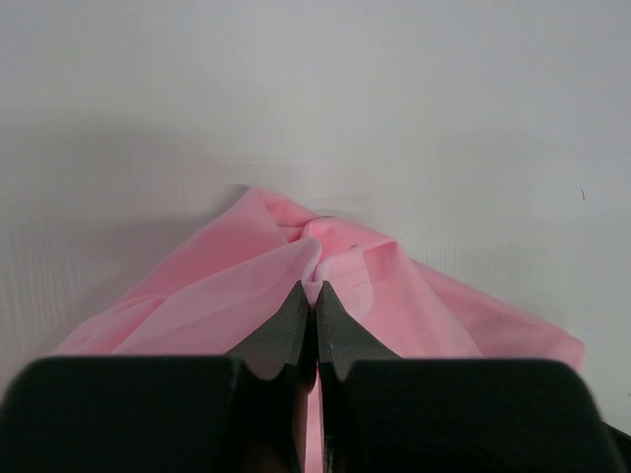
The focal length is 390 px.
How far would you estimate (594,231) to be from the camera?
40.5 cm

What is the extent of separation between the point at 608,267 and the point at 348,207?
0.31 meters

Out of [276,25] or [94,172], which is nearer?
[94,172]

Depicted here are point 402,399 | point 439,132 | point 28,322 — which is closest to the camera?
point 402,399

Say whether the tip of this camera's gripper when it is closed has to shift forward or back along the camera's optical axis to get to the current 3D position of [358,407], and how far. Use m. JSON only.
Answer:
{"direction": "back", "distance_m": 0.117}

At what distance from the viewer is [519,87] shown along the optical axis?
368mm

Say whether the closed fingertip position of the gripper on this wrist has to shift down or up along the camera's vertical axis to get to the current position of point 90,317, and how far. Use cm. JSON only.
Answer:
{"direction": "down", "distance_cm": 3.3}

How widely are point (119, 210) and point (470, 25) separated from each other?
336 millimetres

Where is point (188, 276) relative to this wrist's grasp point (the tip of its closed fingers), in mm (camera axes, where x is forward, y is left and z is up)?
(116, 87, -6)

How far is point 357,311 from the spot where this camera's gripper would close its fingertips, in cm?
15.9

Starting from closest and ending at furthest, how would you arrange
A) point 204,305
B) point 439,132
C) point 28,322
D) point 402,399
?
point 402,399, point 204,305, point 28,322, point 439,132

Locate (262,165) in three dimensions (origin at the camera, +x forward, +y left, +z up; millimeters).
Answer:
(290, 41, 58)

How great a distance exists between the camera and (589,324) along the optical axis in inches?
16.05

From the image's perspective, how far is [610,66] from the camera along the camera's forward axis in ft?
1.33

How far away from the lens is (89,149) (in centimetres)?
25.3

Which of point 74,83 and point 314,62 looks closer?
point 74,83

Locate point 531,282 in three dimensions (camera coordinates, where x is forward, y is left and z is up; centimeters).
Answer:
(37.9, -21.1, -3.9)

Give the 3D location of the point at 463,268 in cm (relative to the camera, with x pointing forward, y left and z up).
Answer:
(35.1, -13.3, -2.3)

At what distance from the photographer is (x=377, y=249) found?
31.4cm

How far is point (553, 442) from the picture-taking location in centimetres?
2.9

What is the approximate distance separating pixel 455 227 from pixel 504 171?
7.6cm

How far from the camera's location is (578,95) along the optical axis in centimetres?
39.2

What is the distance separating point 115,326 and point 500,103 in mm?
372

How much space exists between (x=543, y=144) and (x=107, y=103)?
0.38 m

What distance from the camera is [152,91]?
264 millimetres

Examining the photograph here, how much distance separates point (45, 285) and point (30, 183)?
2.58 inches
